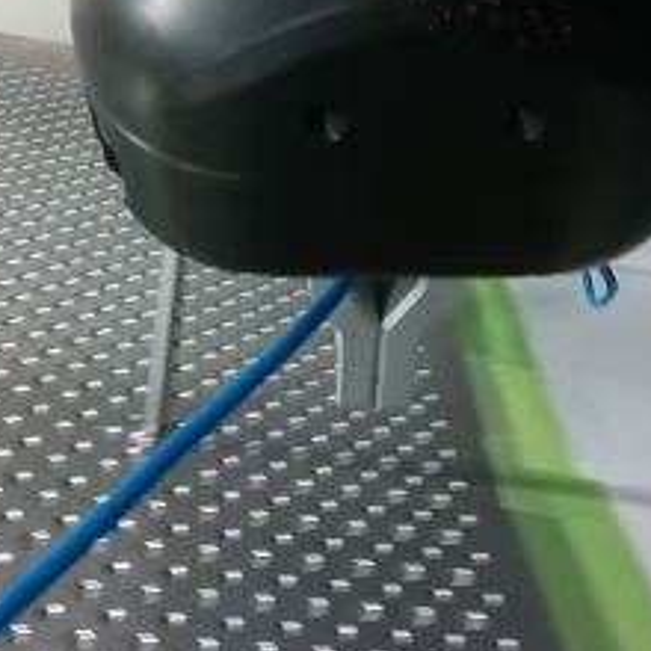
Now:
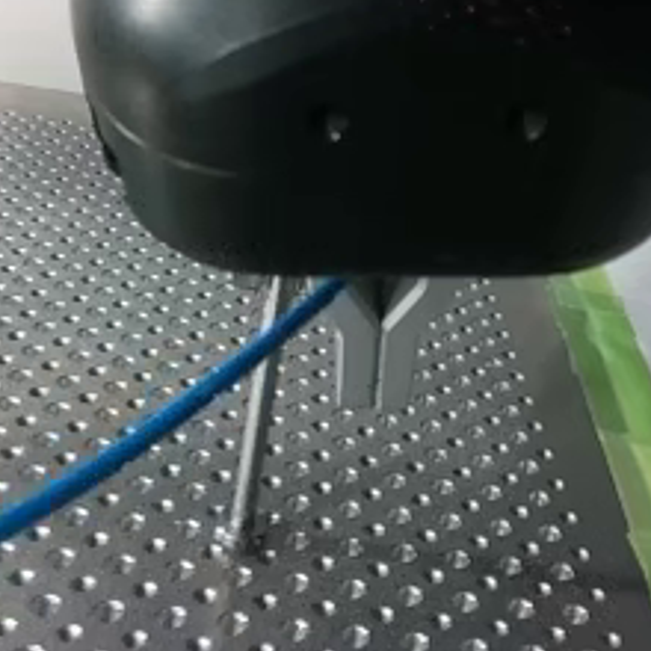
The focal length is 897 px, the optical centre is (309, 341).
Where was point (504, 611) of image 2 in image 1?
[382, 497]
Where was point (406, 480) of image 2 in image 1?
[302, 394]
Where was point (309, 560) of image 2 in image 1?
[215, 459]
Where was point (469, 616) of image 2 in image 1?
[348, 503]
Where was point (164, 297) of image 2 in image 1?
[79, 232]
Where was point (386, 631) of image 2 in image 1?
[282, 514]
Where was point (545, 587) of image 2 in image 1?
[415, 479]
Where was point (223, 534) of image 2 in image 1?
[140, 437]
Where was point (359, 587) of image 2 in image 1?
[261, 479]
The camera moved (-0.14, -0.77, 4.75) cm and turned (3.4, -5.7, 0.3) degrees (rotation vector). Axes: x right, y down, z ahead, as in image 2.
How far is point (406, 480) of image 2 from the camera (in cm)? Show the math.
In image 1: (302, 394)
Lens distortion: small
Corrected for the turn = (302, 394) rotated by (-3.4, 5.7, -0.3) degrees = (392, 448)
Disparity in y = 448 − 480 = -32 px
Pixels from centre = 448 − 341 = 107 px
Depth = (focal length × move down − pixels from centre × move ahead) ÷ disparity = (897 × (-0.77) − 107 × 4.75) ÷ (-32) = (-690.69 − 508.25) ÷ (-32) = -1198.94 ÷ (-32) = 37.5 cm
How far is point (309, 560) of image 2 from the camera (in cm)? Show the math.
In image 1: (215, 459)
Lens distortion: small
Corrected for the turn = (215, 459) rotated by (-3.4, 5.7, -0.3) degrees = (305, 513)
Disparity in y = 513 − 560 = -47 px
Pixels from centre = 513 − 341 = 172 px
Depth = (focal length × move down − pixels from centre × move ahead) ÷ disparity = (897 × (-0.77) − 172 × 4.75) ÷ (-47) = (-690.69 − 817) ÷ (-47) = -1507.69 ÷ (-47) = 32.1 cm
